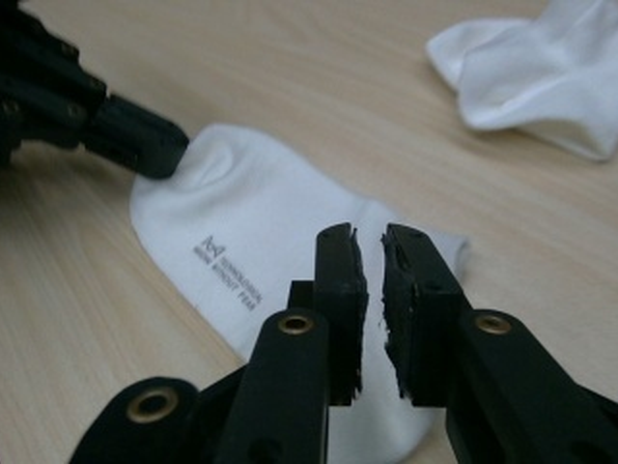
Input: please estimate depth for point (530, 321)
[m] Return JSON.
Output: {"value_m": 0.141}
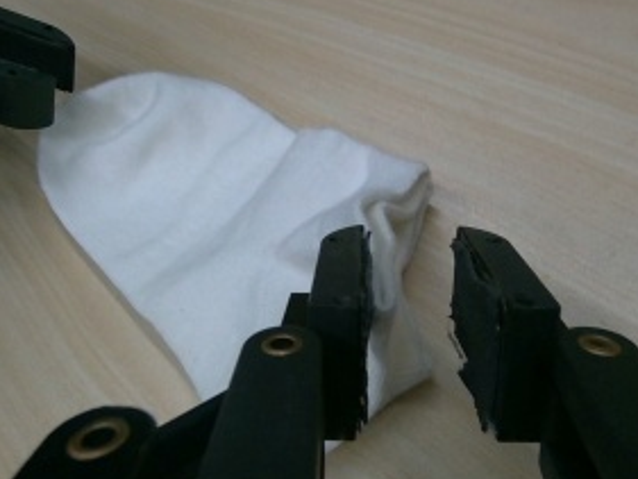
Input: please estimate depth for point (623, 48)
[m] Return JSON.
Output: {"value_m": 0.152}
